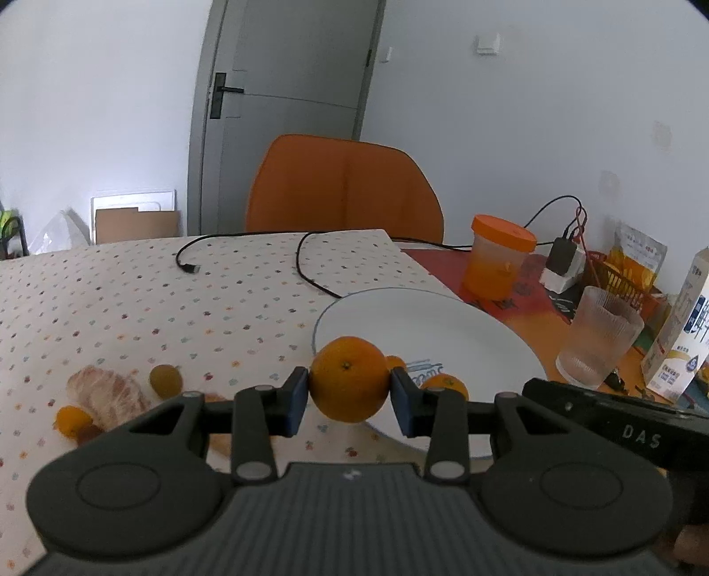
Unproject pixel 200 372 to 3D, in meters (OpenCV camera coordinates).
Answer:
(-0.121, 0.061, 0.239)

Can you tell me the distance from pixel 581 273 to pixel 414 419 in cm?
66.2

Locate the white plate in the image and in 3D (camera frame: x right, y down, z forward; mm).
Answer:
(443, 324), at (94, 29, 331)

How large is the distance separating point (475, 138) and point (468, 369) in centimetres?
96.3

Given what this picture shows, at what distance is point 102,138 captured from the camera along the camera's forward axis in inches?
42.66

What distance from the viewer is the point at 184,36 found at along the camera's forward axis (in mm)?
1010

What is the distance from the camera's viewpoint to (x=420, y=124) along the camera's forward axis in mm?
1217

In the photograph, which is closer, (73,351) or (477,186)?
(73,351)

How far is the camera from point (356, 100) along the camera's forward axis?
60.75 inches

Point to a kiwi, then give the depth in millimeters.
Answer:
(165,380), 204 millimeters

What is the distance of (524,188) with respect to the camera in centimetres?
84.5

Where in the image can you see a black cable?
(298, 266)

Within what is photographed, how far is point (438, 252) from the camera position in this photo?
59.2cm

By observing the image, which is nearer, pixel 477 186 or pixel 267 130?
pixel 477 186

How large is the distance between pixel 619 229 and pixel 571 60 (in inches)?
19.67

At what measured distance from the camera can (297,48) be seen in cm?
126.4

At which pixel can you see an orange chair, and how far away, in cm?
[346,186], 74.7 cm

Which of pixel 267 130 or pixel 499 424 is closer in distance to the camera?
pixel 499 424

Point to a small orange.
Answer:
(73,420)

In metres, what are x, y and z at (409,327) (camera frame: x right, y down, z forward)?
(0.057, 0.031, 0.324)

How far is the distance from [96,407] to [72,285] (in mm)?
221

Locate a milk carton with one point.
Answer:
[683,328]

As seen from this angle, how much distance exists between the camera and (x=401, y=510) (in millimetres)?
48
